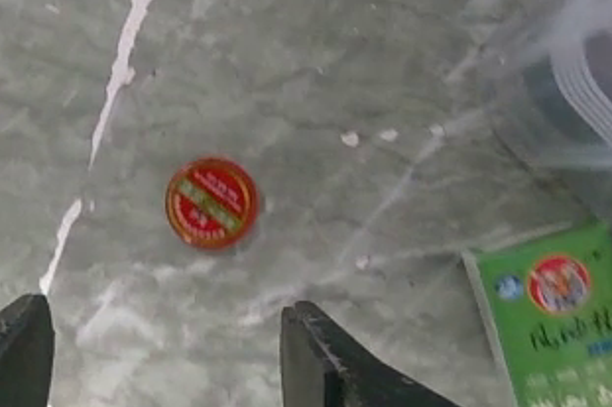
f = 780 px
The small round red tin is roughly 2.6 cm across.
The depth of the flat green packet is 19.6 cm.
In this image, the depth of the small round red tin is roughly 21.7 cm.
